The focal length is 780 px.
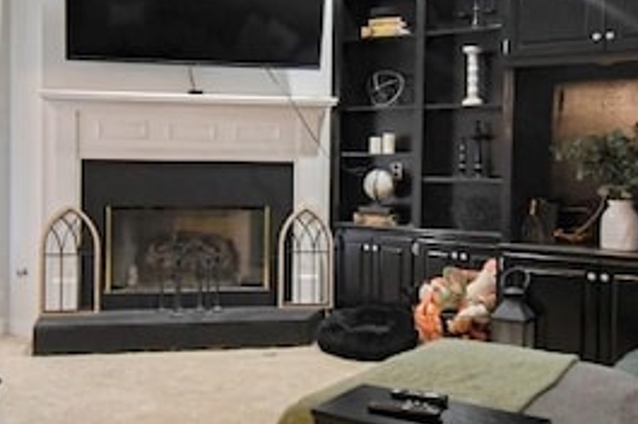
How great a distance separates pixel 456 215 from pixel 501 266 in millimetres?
783

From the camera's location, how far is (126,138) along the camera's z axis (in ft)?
15.9

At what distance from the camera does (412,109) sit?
5.15 metres

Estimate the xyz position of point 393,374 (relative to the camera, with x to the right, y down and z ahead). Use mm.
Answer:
(221, 486, 2395)

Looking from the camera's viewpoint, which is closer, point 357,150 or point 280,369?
point 280,369

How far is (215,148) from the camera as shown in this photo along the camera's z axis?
16.4 feet

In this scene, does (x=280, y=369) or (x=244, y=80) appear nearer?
(x=280, y=369)

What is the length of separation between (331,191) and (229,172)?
0.72 m

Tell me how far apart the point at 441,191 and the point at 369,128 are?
26.9 inches

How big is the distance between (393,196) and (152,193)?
1610 millimetres

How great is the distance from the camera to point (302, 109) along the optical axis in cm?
521

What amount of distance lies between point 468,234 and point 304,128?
130cm

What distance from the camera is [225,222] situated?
5.25 meters

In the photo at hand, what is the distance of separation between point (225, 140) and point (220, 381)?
166cm

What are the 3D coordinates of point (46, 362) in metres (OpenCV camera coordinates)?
(-1.53, 0.83, 4.32)

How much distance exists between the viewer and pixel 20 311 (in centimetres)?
495

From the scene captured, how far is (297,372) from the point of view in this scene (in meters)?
4.28

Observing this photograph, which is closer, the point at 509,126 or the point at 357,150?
the point at 509,126

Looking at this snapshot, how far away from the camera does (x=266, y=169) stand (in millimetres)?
5172

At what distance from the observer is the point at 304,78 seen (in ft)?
17.2

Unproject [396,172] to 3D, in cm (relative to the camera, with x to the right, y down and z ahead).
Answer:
(51, -28, 528)
